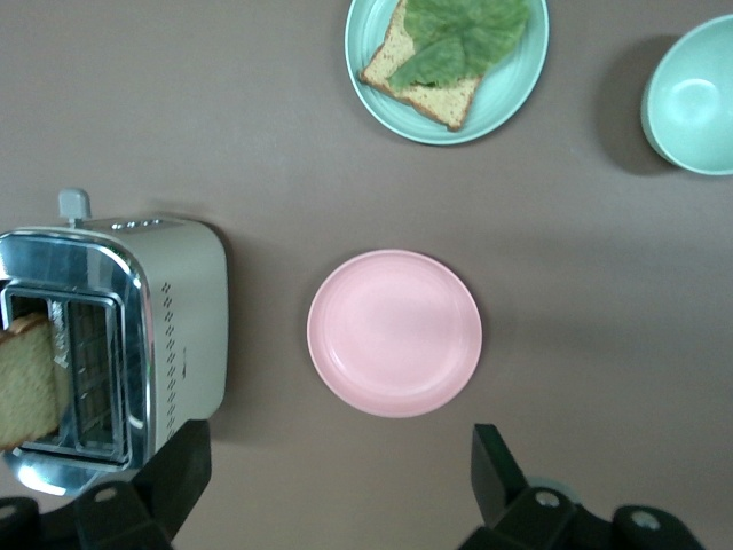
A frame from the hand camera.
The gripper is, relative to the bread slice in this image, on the right.
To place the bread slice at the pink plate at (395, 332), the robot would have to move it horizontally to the right in the image.
